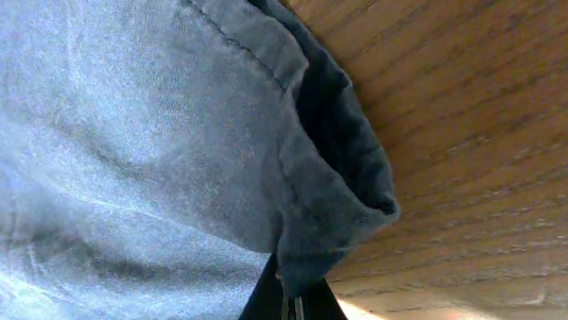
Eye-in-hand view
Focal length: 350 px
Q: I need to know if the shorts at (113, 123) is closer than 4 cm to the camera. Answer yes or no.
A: no
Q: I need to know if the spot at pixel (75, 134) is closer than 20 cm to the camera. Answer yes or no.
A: yes
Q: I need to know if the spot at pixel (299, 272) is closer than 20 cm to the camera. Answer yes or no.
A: yes
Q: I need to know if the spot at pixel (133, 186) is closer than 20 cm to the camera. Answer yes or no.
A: yes
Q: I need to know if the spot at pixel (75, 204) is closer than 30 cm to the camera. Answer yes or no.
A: yes
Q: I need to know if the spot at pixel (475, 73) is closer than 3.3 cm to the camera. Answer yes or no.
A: no
